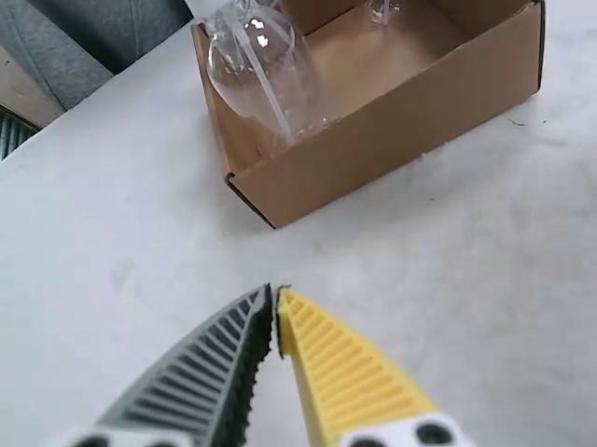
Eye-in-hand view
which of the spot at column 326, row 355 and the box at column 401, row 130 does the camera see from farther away the box at column 401, row 130
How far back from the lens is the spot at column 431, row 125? about 22 centimeters
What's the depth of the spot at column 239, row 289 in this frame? about 23 centimeters
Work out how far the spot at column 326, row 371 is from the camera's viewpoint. about 10 centimeters
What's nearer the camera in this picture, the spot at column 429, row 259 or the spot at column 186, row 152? the spot at column 429, row 259
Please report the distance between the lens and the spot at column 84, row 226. about 33 centimeters
